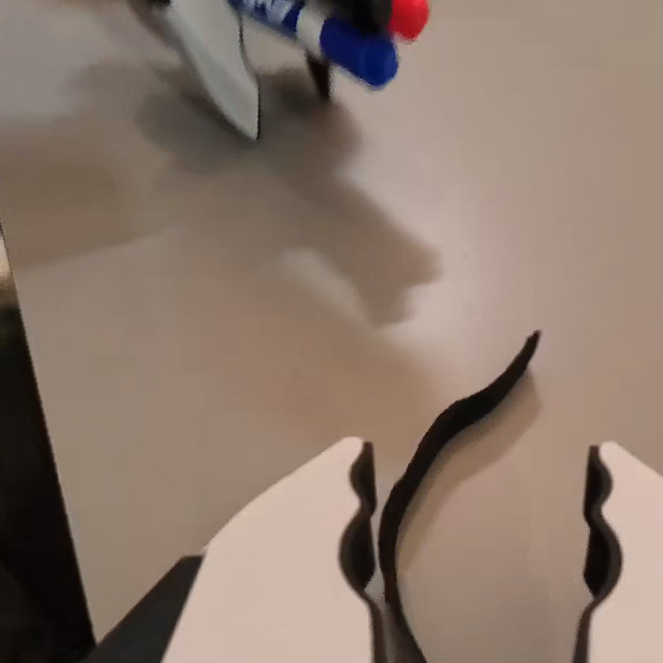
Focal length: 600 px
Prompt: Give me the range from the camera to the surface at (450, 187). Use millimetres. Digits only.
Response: 290

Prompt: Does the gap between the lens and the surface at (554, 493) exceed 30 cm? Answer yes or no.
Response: no

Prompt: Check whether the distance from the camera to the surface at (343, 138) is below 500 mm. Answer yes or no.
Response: yes

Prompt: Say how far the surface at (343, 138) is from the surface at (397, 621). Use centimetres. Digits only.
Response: 22.8

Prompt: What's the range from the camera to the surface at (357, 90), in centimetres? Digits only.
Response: 33.8

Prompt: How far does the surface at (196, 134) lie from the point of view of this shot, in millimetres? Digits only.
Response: 329

